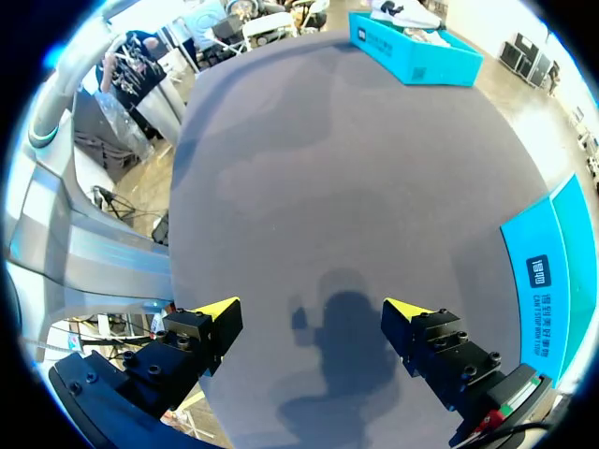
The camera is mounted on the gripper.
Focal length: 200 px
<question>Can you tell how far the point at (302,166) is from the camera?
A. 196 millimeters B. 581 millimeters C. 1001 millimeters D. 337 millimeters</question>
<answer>D</answer>
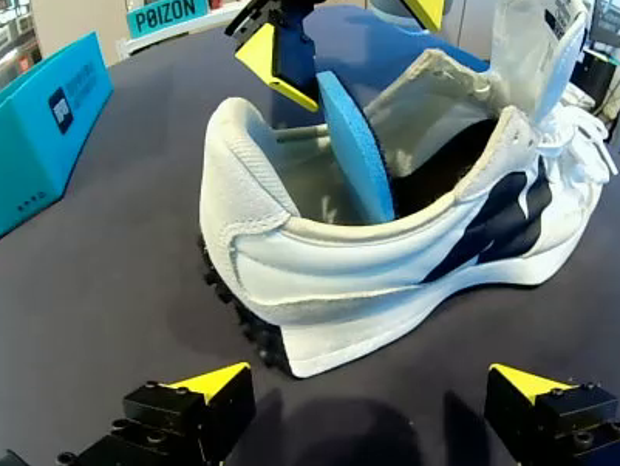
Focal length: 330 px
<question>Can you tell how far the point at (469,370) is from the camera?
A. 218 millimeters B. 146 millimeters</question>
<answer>B</answer>
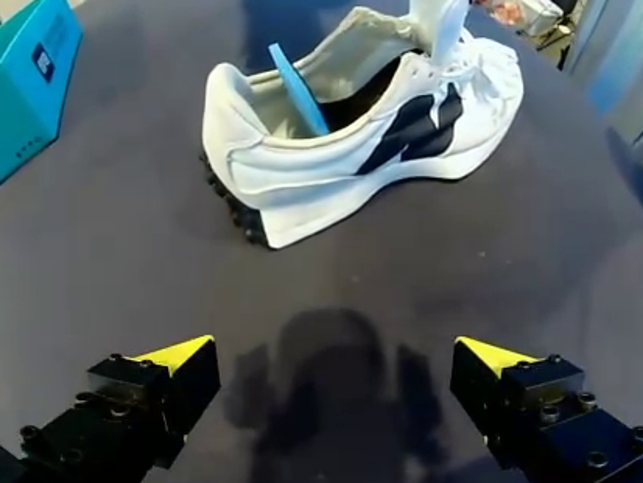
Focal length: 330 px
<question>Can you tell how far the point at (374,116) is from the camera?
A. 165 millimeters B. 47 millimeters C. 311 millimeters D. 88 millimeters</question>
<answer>A</answer>
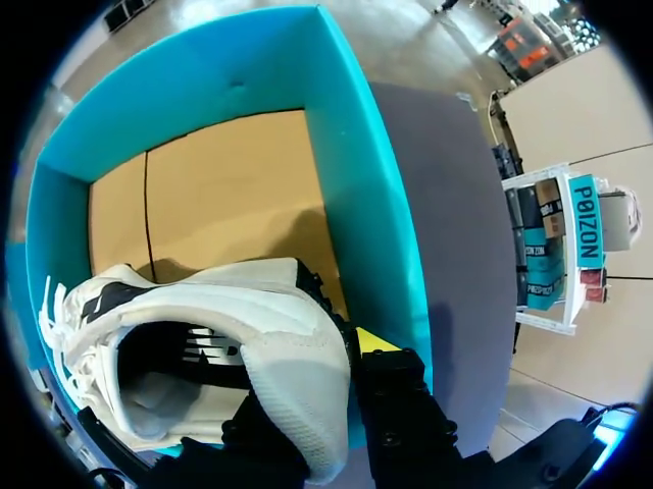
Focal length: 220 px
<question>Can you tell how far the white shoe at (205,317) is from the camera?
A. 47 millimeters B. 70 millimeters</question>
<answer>B</answer>
